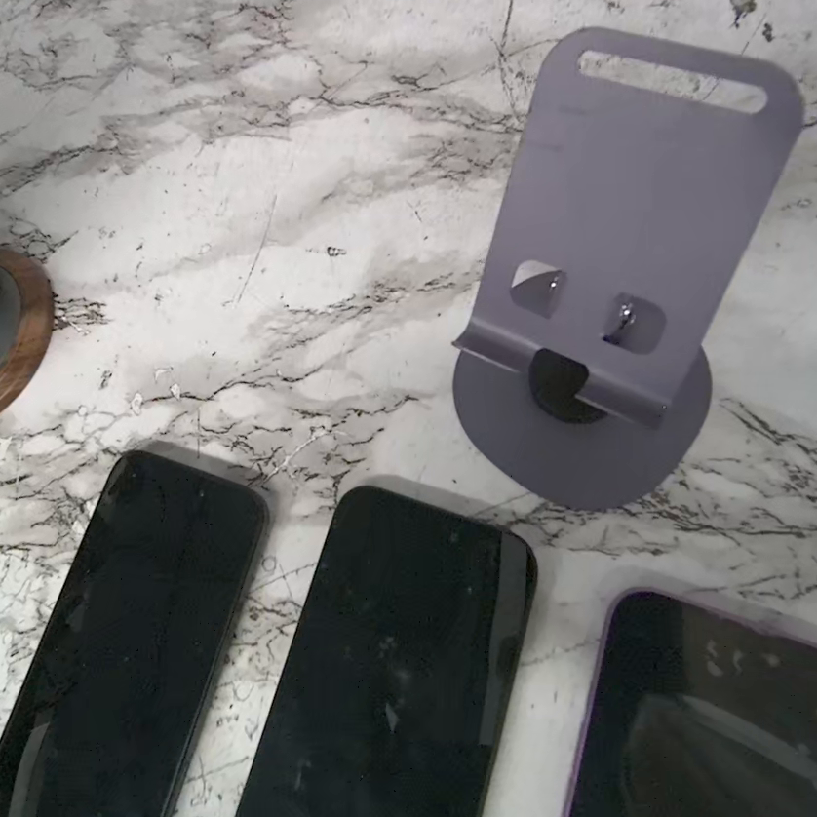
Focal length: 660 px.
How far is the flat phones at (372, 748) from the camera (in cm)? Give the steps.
True span ≈ 7.2 cm
Edges: (267, 723), (489, 777)
Span in the image = √((489 − 267)² + (777 − 723)²) = 228 px
Distance from the camera = focal length × true span ÷ span in the image = 660 × 7.2 ÷ 228 = 20.8 cm
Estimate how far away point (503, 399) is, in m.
0.247
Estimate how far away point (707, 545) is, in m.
0.212
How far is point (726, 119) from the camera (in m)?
0.151
